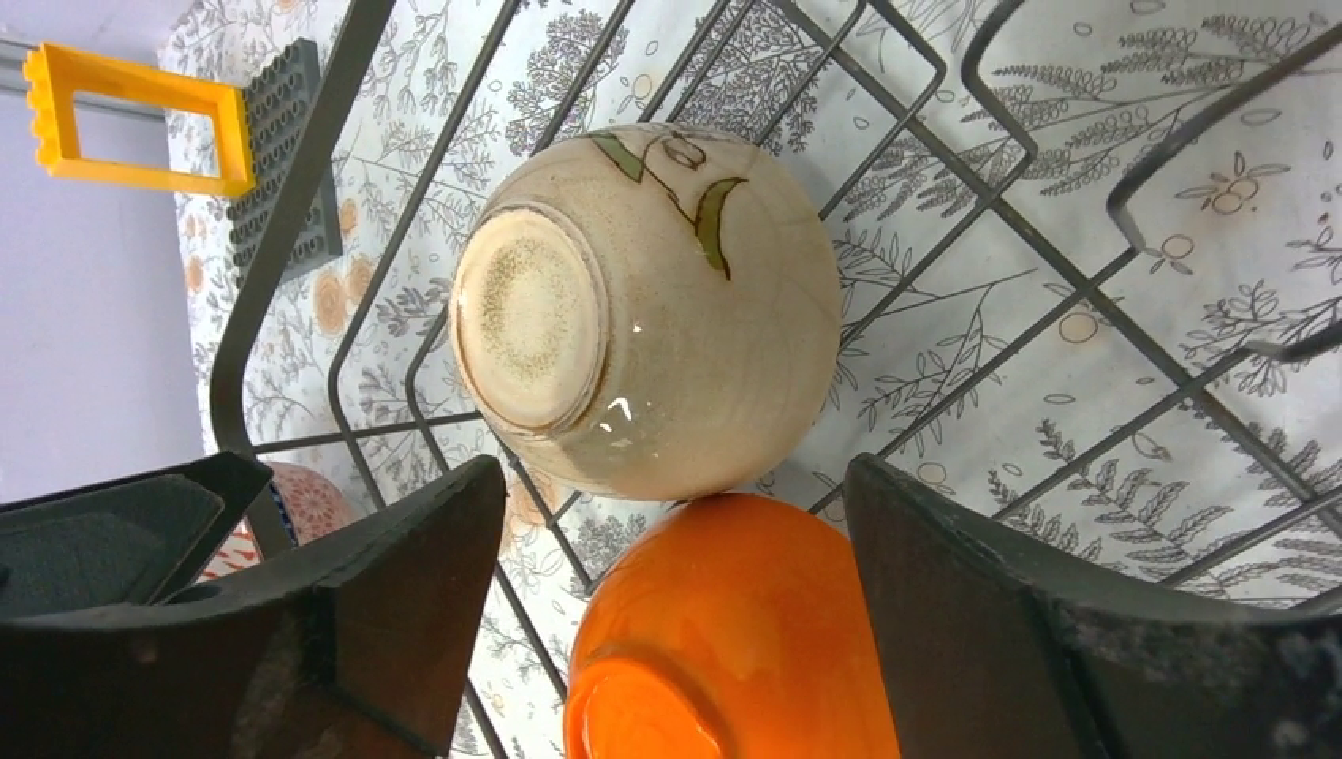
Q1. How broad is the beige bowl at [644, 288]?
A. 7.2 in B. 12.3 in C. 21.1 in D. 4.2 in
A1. D.

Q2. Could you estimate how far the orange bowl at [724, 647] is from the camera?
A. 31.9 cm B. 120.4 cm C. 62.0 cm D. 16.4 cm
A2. D.

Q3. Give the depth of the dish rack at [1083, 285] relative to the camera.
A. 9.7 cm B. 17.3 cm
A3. B.

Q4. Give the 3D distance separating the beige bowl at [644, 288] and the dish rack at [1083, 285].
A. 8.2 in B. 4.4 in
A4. B.

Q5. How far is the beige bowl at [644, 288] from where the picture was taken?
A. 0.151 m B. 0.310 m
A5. A.

